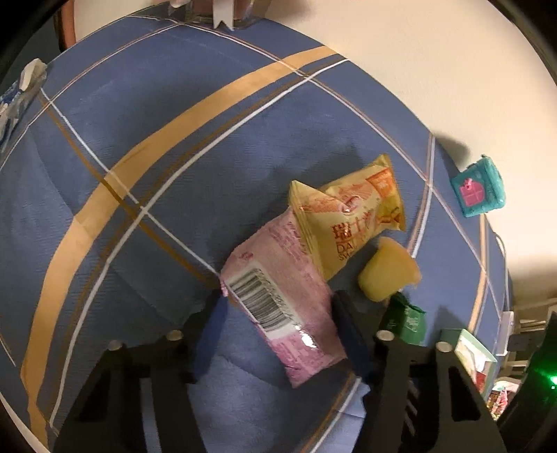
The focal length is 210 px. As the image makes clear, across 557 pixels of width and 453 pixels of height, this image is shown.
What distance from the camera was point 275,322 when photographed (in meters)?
0.105

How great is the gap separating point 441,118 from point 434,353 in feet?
1.261

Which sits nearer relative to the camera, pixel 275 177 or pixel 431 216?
pixel 275 177

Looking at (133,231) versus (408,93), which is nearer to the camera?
(133,231)

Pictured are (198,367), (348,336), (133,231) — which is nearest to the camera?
(198,367)

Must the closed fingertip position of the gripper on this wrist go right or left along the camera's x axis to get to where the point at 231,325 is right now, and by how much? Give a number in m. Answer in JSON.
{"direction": "left", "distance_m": 0.028}

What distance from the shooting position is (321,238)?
0.126 meters

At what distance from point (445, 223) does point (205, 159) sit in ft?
0.928

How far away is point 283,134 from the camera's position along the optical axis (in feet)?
0.538

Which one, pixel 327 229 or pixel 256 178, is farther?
pixel 256 178

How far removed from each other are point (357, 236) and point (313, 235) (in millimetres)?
27

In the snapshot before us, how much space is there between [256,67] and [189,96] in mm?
89

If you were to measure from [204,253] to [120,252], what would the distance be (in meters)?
0.057

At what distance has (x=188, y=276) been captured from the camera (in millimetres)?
119

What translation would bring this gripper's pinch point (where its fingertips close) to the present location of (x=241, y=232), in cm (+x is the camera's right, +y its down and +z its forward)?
(-2.3, -3.9, 0.5)

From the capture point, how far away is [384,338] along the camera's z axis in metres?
0.074

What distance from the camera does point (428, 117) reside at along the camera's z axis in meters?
0.260

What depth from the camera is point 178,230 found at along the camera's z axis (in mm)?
123

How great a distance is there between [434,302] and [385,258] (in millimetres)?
118

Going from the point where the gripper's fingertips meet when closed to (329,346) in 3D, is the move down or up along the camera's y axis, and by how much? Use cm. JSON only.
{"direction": "down", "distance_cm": 2.5}

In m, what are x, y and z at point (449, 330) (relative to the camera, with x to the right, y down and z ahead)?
(0.194, 0.102, 0.166)

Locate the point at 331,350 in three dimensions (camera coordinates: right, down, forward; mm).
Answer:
(30, 63, 106)

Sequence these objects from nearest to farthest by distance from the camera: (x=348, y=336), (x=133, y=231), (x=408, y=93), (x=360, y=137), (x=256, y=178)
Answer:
(x=348, y=336), (x=133, y=231), (x=256, y=178), (x=360, y=137), (x=408, y=93)

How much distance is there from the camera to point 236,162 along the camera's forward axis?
0.476 ft

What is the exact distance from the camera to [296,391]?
12.1 centimetres

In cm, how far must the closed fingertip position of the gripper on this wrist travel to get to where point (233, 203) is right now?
6.5

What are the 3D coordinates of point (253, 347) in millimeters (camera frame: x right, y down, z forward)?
(-15, 67, 121)
